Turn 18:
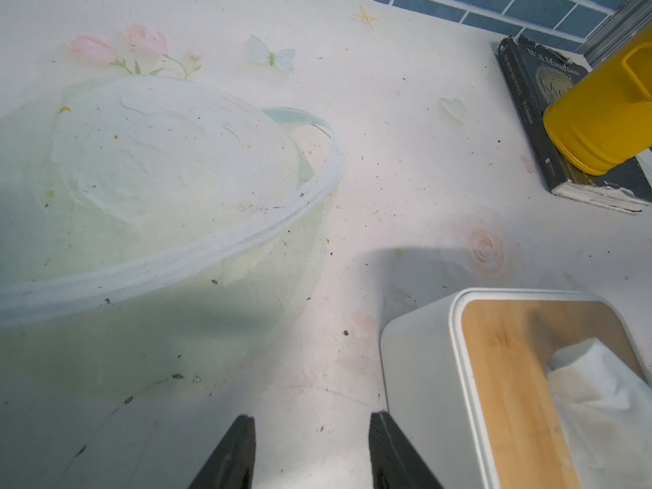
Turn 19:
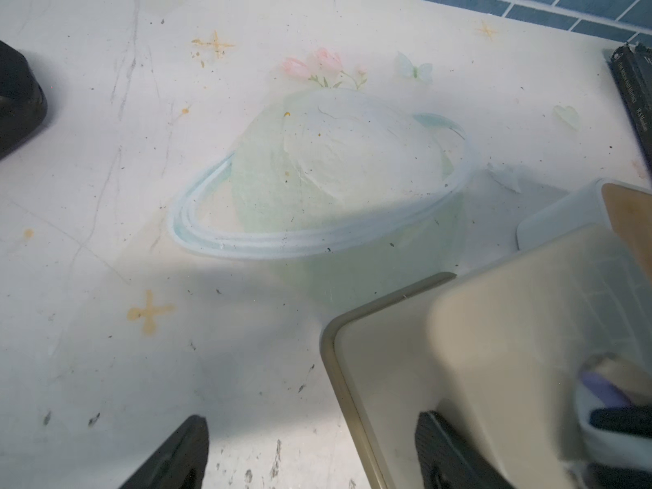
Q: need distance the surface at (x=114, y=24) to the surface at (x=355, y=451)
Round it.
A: Approx. 0.34 m
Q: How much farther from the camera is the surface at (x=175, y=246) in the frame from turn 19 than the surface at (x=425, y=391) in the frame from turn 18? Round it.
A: 0.04 m
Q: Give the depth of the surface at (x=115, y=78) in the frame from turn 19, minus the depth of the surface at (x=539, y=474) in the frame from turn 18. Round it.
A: 0.10 m
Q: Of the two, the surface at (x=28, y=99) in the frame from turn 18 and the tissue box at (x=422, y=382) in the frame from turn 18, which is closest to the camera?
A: The tissue box at (x=422, y=382) in the frame from turn 18
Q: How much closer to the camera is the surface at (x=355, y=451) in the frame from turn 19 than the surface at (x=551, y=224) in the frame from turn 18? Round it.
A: 0.13 m
